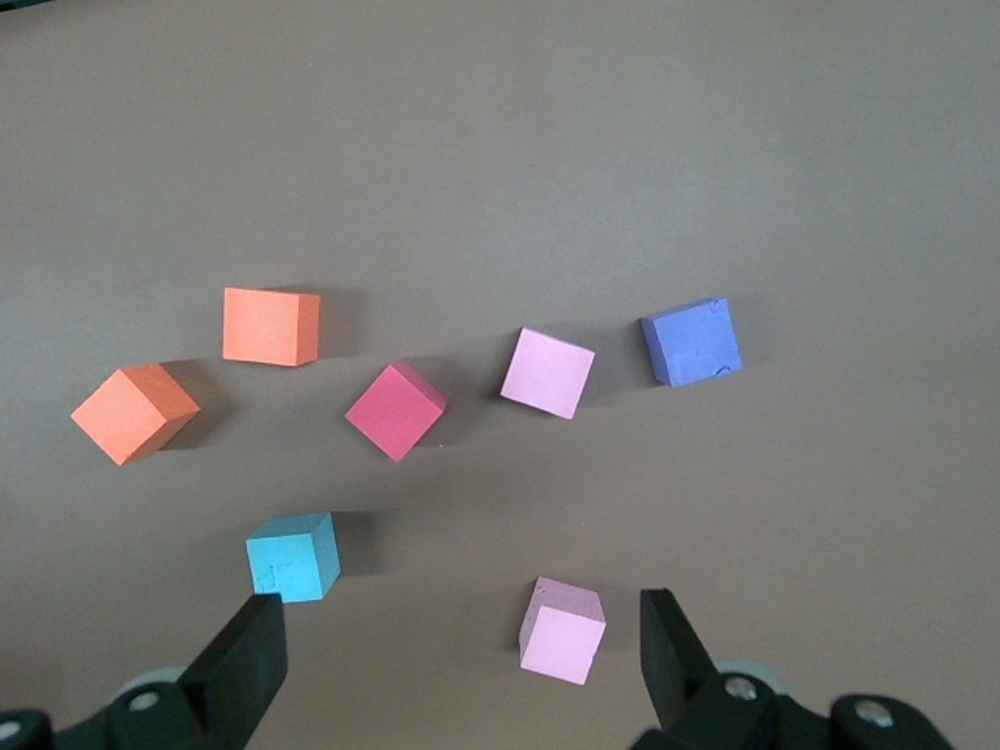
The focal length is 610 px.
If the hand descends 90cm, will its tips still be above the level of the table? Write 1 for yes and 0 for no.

0

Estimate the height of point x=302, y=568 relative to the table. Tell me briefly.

It's 5.8cm up.

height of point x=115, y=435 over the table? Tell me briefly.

Its height is 5.8cm.

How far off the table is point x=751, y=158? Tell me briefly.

Its height is 0.0cm.

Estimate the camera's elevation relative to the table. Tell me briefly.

The camera is at 55.2cm.

